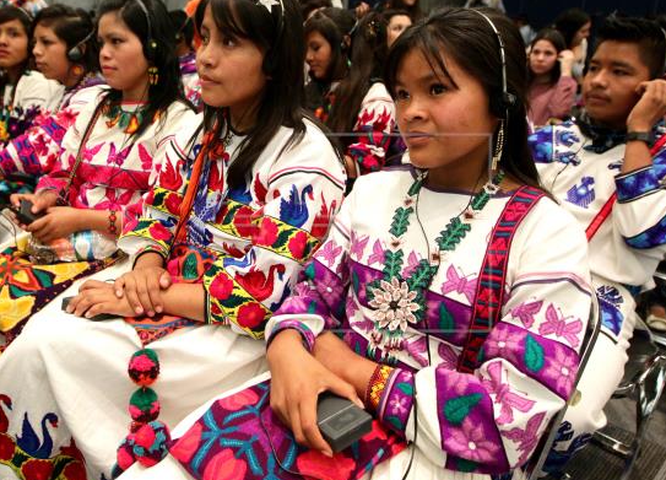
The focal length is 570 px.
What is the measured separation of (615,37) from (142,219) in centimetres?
138

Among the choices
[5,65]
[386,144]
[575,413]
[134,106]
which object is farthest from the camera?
[5,65]

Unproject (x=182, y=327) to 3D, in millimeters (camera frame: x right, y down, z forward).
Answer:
(-338, 195, 1277)

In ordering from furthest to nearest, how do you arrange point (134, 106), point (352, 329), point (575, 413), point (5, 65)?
1. point (5, 65)
2. point (134, 106)
3. point (575, 413)
4. point (352, 329)

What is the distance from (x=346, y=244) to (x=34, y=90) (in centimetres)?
220

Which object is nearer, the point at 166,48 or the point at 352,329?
the point at 352,329

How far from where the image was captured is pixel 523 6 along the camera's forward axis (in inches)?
280

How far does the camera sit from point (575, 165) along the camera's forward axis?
1.69 meters

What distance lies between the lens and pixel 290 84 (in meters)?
1.44

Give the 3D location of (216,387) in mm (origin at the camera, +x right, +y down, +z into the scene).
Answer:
(-256, 323, 1253)

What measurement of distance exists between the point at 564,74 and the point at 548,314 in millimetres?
3249

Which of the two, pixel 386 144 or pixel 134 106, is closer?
pixel 386 144

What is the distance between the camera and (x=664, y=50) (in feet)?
5.06

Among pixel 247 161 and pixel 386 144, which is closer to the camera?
pixel 247 161

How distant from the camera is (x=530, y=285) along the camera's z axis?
0.93 metres

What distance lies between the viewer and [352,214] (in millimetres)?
1172

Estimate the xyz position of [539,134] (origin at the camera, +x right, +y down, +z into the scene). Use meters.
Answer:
(0.65, -0.33, 1.81)

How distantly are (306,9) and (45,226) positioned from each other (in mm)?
2306

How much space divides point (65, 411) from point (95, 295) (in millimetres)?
255

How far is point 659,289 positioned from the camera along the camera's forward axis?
5.93ft

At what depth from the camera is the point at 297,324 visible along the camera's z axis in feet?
3.53

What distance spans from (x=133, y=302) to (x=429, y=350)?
68cm

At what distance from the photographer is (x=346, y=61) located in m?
2.82
